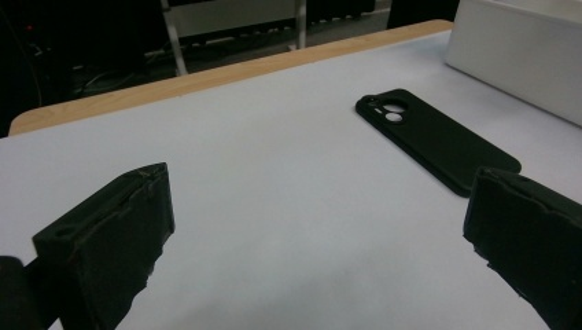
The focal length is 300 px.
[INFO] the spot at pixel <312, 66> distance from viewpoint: 437 millimetres
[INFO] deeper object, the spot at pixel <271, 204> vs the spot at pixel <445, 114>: the spot at pixel <445, 114>
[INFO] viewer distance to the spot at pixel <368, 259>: 211 millimetres
